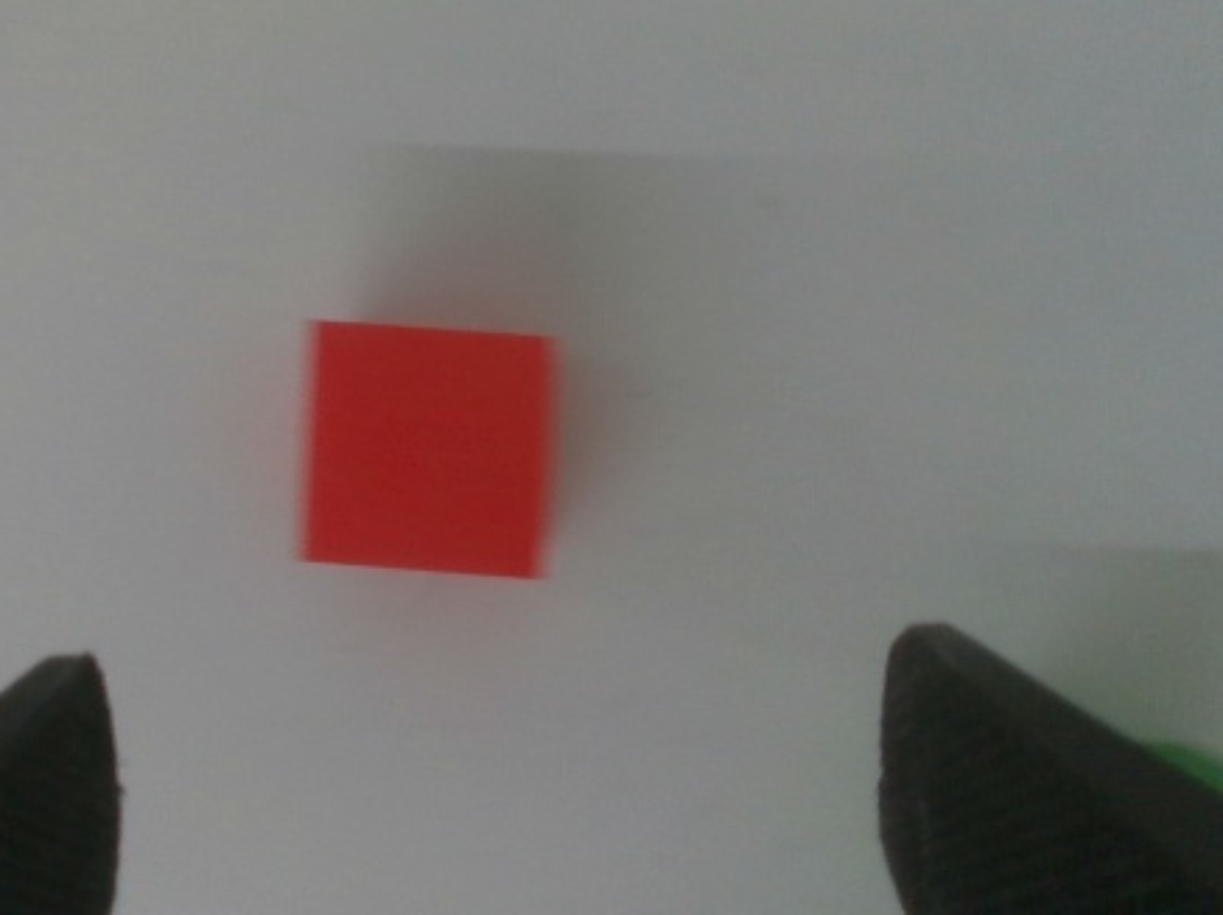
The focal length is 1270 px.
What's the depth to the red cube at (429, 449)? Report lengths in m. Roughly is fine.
0.25
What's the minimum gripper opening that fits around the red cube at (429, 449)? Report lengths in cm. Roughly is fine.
5
